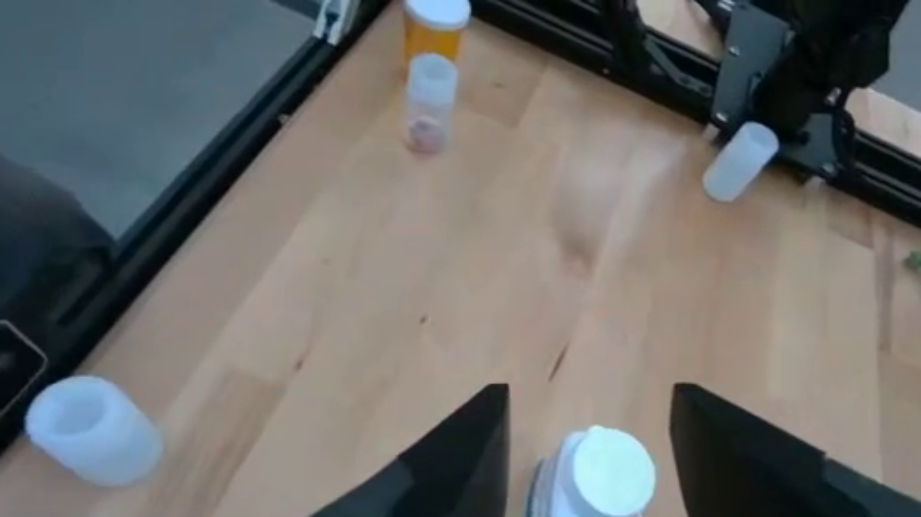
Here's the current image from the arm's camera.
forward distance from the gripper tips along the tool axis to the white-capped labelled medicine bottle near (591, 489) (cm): 10.9
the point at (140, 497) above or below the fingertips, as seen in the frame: below
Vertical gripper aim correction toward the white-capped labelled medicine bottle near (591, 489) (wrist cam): down
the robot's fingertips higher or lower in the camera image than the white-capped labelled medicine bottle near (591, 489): higher
